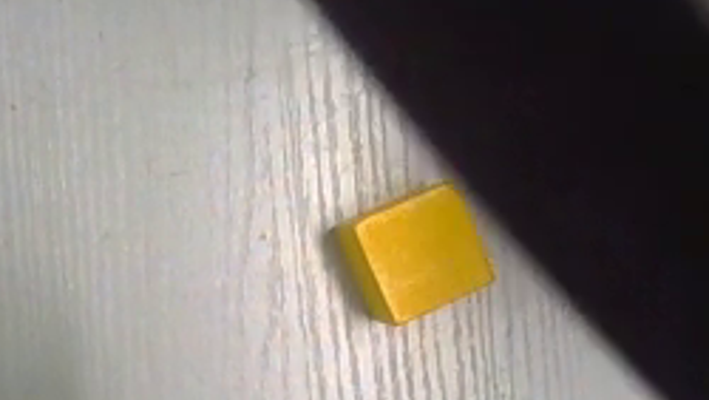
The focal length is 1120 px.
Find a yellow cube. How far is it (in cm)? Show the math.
Position in the image: (415, 251)
Edge pixels: (358, 280), (475, 229)
Span in the image = √((475 − 358)² + (280 − 229)²) = 128 px
Real span ≈ 2.8 cm
Distance from the camera = focal length × real span ÷ span in the image = 1120 × 2.8 ÷ 128 = 24.5 cm
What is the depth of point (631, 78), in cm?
26.7
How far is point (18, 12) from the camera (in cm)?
25.2
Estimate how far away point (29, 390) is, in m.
0.259
